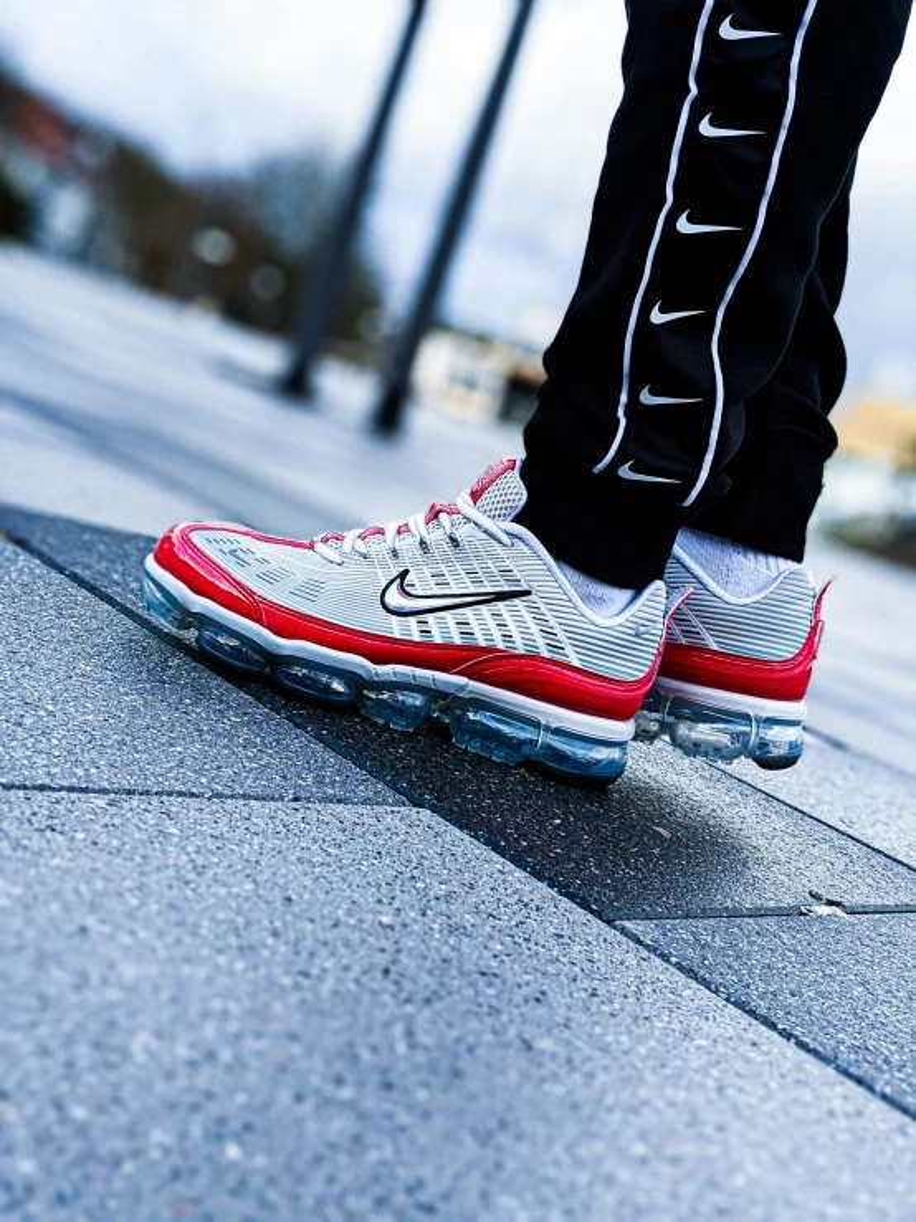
distance camera to the sneaker sole at (397, 690) (m): 1.07
closer: pixel (202, 910) or the nike sneaker at (427, 627): pixel (202, 910)
the white sock at (733, 563) distance from lens (m): 1.13
range to the white midsole at (391, 672) (m): 1.06
viewer distance to pixel (622, 500) (m): 1.05
lens-to-pixel (733, 166) distance (m): 0.98
